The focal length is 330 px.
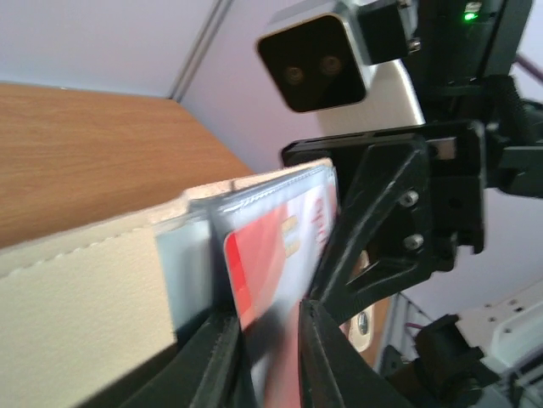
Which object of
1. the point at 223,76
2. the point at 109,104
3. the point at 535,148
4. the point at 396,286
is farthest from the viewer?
the point at 223,76

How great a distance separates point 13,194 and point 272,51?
0.37 metres

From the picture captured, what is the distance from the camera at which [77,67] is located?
2.042 ft

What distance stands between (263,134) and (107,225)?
0.75 meters

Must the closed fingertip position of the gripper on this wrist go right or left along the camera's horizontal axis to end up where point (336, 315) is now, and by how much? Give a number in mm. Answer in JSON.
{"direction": "right", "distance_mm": 23}

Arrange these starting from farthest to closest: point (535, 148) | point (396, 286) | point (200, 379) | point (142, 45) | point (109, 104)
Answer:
1. point (142, 45)
2. point (109, 104)
3. point (535, 148)
4. point (396, 286)
5. point (200, 379)

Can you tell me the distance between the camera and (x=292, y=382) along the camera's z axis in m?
0.10

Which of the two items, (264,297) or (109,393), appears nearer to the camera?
(109,393)

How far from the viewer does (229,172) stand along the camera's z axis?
71.5 centimetres

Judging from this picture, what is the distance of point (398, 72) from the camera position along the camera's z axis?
0.15 meters

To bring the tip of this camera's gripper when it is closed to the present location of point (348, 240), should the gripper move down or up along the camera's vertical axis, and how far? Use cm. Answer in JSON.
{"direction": "up", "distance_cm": 2.0}

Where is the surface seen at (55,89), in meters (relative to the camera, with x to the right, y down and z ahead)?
(-0.372, -0.195, 0.574)

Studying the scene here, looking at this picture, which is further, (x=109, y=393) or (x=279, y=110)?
(x=279, y=110)

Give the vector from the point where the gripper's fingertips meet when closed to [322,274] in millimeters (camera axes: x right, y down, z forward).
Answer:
(18, -9, 17)

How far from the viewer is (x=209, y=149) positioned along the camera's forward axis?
2.443 ft

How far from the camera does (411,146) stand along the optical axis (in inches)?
5.33

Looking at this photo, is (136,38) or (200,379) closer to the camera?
(200,379)

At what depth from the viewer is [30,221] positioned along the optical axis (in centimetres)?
35.6

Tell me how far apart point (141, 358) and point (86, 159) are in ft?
1.61

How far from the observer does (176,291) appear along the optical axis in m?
0.07

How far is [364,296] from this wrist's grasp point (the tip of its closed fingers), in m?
0.05

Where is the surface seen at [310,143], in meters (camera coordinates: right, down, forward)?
(0.023, -0.031, 0.180)

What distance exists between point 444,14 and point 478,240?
4.81 inches

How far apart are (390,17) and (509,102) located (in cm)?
12.8

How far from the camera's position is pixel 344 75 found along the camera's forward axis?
0.464ft

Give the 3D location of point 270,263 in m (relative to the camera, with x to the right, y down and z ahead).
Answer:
(0.000, 0.017, 0.091)

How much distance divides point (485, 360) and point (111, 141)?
0.61 metres
